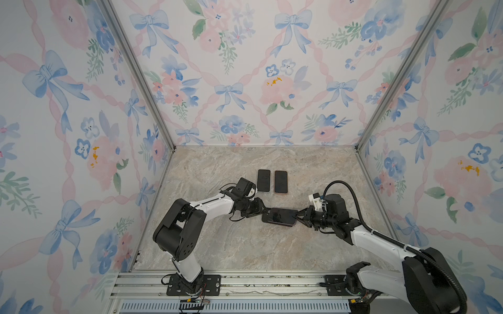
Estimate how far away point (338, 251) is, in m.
0.845
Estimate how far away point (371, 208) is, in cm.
97.5
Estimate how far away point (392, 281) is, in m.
0.522
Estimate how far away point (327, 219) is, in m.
0.730
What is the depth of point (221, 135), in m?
1.207
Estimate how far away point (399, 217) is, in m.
0.925
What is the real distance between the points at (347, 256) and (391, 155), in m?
0.554
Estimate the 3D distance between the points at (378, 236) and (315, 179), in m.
0.543
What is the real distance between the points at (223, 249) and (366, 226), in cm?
56.6
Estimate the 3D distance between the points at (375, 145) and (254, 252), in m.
0.899
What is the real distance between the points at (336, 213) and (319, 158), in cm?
54.8
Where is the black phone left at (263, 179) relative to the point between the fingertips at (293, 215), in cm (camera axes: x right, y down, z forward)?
-11.7, -14.1, 22.3
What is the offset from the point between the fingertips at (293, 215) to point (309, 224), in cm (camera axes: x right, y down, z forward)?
4.9, 1.4, -7.9
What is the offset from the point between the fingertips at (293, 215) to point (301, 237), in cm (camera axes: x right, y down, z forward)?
4.7, 10.7, 3.4
